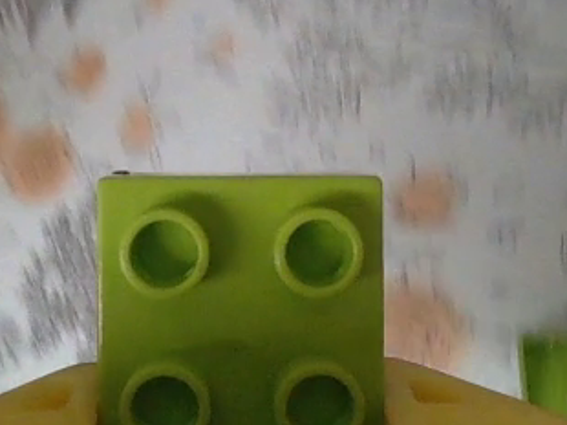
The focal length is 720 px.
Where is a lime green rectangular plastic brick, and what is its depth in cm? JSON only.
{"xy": [242, 367], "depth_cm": 7.7}
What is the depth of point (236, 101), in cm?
24.5
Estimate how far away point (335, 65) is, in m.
0.23
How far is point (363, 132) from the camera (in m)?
0.22
